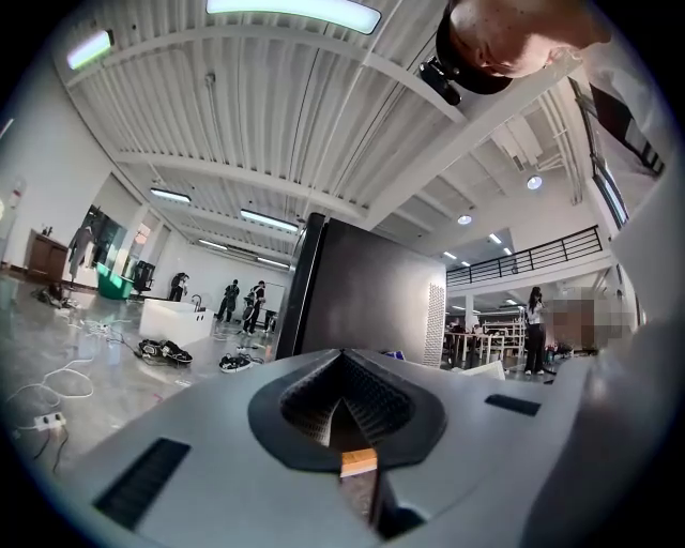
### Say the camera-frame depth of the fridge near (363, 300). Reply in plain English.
Relative to the camera, the fridge near (363, 300) sits at a depth of 0.31 metres.

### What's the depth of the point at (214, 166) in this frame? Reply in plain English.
Relative to the camera, the point at (214, 166) sits at a depth of 1.95 metres.

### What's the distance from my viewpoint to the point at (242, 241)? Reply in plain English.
Relative to the camera, the point at (242, 241) sits at a depth of 4.57 metres.

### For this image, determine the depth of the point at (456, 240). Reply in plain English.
The point at (456, 240) is at a depth of 3.89 metres.

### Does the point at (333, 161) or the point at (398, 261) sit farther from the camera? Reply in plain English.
Of the pair the point at (333, 161) and the point at (398, 261), the one farther out is the point at (333, 161).

